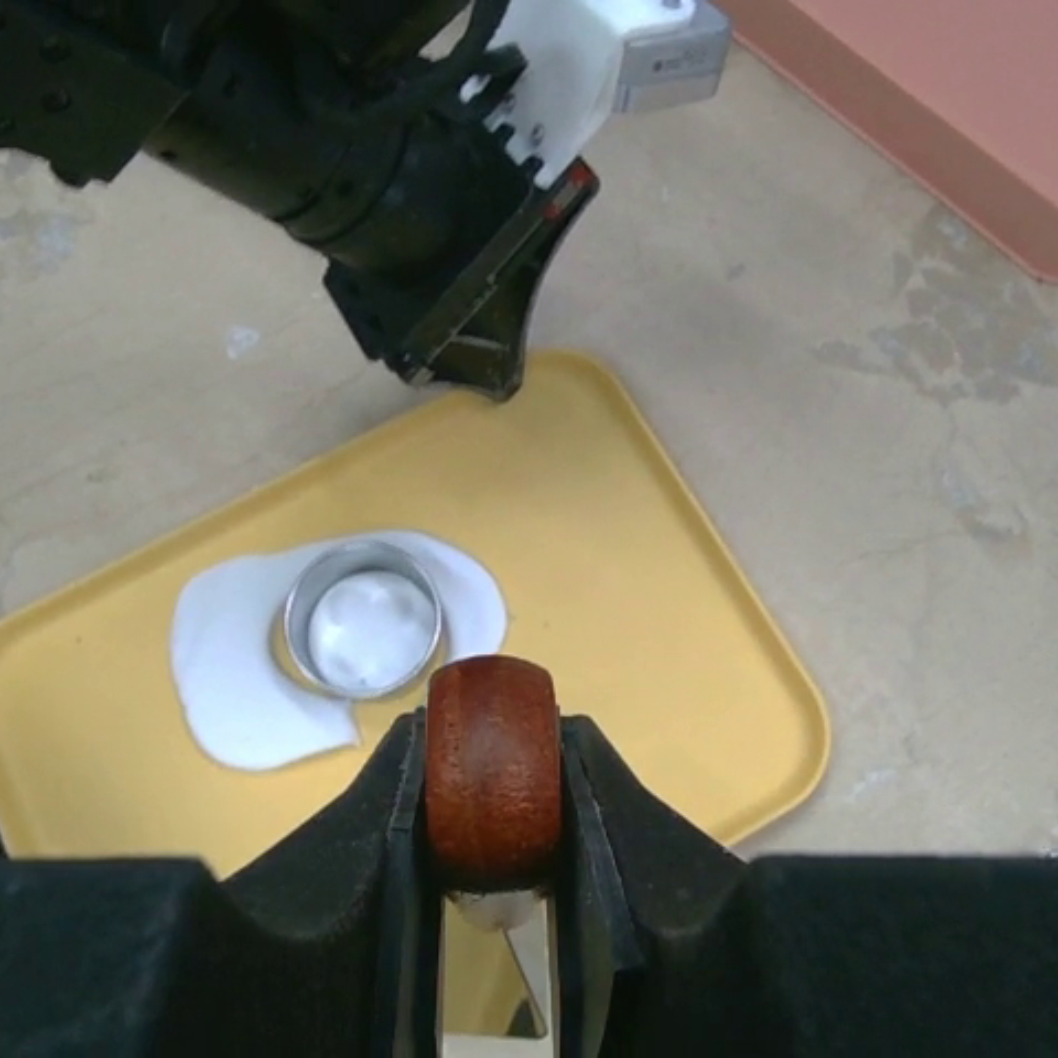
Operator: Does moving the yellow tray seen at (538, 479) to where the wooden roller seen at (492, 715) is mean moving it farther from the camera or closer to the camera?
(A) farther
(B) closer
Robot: B
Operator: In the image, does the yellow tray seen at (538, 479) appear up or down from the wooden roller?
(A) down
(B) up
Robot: B
